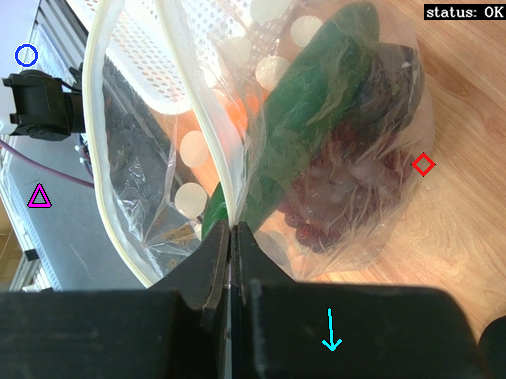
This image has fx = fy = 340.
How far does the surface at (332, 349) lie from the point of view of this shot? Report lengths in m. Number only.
0.031

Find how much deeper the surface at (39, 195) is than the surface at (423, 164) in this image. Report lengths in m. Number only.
0.465

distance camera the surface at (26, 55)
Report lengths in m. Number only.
0.705

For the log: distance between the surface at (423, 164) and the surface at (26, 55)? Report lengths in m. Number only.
0.810

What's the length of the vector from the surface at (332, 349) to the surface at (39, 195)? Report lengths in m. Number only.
0.880

